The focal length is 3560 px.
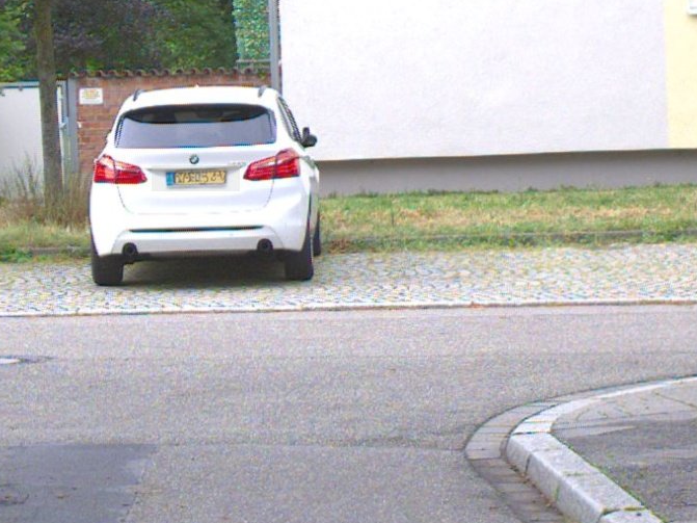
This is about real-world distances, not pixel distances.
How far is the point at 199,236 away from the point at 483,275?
110 inches

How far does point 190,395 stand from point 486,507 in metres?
4.85

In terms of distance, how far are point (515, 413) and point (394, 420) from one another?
0.65 m

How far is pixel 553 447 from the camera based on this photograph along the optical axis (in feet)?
48.6

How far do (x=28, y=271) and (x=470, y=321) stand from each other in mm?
7986

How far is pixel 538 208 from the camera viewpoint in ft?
124

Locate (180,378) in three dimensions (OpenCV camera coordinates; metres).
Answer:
(-0.90, 0.63, 19.23)

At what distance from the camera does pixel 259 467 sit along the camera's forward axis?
14.8m

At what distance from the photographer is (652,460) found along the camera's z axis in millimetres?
14198

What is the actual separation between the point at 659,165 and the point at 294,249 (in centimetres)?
1651

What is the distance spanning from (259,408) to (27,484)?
3541mm

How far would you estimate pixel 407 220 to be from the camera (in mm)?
36920

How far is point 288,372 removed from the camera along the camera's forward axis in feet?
63.8

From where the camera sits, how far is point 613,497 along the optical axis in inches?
507

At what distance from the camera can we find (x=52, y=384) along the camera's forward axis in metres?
19.1

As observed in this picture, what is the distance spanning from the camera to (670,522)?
12104 mm

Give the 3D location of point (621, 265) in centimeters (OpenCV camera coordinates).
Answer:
(231, 3, 3041)

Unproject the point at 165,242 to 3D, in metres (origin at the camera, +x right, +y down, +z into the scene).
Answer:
(-1.45, -0.14, 28.15)
